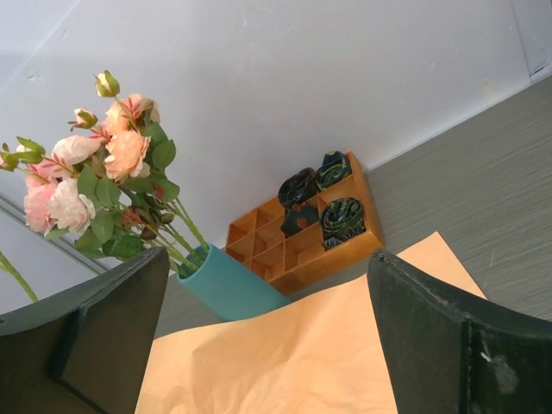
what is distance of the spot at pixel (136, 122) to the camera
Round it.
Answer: around 19 inches
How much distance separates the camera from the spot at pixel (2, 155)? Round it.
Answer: around 19 inches
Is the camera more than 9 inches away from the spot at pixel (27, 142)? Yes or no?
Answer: yes
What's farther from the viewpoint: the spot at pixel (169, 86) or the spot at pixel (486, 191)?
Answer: the spot at pixel (169, 86)
